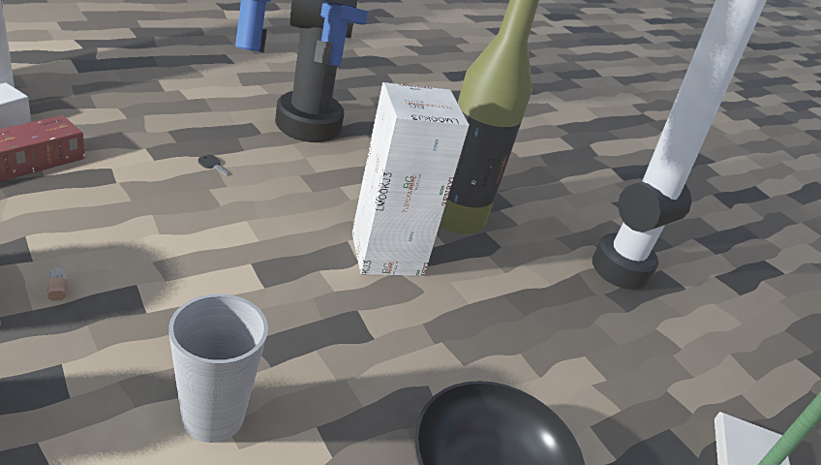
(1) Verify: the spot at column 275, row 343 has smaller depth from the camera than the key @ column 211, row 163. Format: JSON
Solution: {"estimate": true}
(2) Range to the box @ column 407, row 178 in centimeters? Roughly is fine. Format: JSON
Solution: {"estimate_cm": 67}
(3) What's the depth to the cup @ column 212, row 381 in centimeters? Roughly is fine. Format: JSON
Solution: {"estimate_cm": 48}
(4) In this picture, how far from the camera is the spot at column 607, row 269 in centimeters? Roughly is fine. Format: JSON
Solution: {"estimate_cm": 81}
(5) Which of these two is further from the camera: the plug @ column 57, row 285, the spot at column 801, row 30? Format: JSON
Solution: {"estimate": "spot at column 801, row 30"}
